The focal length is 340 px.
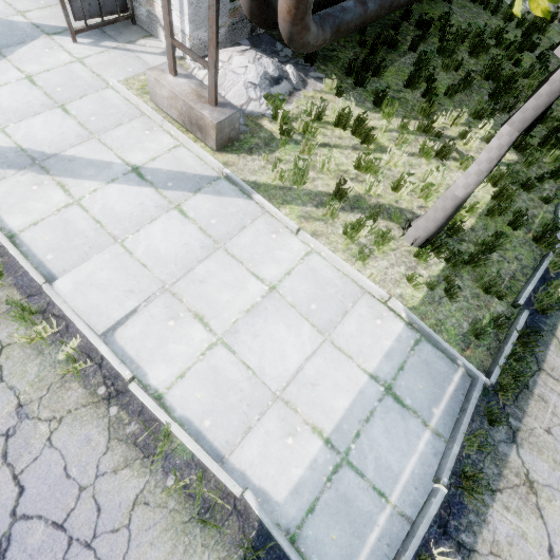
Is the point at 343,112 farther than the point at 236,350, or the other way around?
the point at 343,112

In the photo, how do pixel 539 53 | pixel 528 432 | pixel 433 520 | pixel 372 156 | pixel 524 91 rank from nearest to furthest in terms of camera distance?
pixel 433 520
pixel 528 432
pixel 372 156
pixel 524 91
pixel 539 53

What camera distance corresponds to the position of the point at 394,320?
4.90 m

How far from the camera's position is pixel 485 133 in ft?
24.1

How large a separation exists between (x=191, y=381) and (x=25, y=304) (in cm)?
207

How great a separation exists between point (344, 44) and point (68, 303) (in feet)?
28.7

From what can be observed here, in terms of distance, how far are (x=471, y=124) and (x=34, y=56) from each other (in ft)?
30.3

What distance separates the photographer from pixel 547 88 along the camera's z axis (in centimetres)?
344

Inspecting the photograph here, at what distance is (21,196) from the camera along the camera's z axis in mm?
4789

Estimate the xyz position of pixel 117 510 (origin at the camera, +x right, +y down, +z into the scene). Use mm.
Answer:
(-1580, 2237, 3382)

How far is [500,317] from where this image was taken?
4980 millimetres

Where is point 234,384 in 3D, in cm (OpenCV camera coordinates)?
(-55, 124, 411)

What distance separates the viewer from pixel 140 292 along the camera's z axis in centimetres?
439

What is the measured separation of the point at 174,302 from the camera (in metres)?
4.45

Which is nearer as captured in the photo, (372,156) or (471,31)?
(372,156)

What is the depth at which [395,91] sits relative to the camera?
25.5 ft

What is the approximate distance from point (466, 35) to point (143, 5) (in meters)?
8.63

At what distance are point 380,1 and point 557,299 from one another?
702 cm

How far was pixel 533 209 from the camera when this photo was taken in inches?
259

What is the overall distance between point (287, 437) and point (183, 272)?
250 centimetres

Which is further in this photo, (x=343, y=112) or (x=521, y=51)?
(x=521, y=51)

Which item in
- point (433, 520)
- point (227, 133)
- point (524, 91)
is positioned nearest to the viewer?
point (433, 520)

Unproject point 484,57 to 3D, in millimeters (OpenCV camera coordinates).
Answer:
(5808, -6334, 9388)
